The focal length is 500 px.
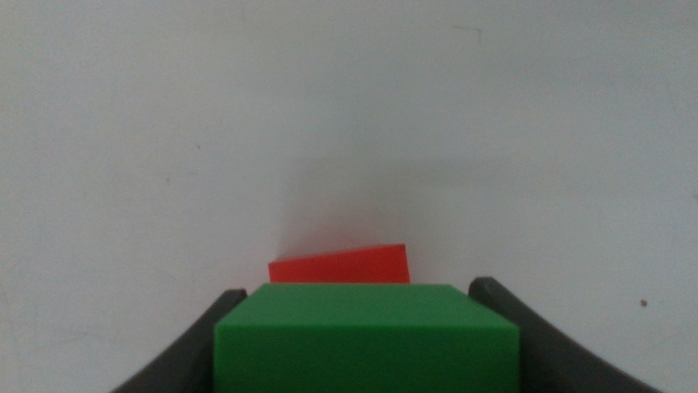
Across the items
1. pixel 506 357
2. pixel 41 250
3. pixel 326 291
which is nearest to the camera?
pixel 506 357

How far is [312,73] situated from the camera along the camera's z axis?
235 millimetres

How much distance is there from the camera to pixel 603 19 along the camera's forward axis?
0.250 m

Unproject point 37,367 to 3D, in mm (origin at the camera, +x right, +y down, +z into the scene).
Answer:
(-133, 73, 214)

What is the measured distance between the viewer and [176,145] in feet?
0.746

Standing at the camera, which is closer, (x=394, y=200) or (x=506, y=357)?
(x=506, y=357)

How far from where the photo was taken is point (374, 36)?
240mm

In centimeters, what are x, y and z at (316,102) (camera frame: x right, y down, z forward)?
(-1.5, -4.4, 23.4)

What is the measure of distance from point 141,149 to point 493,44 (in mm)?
174

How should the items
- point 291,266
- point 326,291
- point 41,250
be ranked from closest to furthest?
point 326,291 → point 291,266 → point 41,250

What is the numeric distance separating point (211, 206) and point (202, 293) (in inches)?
1.53

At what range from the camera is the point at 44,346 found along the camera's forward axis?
215 mm

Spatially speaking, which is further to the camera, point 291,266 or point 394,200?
point 394,200

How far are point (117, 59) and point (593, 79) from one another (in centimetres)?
22.7

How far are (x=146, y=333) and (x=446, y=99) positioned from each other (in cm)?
17.3

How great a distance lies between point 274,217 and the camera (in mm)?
227

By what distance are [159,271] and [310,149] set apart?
0.086 meters

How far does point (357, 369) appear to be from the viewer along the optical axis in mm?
91

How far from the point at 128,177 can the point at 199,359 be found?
162 millimetres

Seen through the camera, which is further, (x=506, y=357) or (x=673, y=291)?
(x=673, y=291)

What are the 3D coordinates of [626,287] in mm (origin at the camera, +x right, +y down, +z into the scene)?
(132, 43, 235)

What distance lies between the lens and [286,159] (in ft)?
0.754

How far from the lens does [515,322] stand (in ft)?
0.308
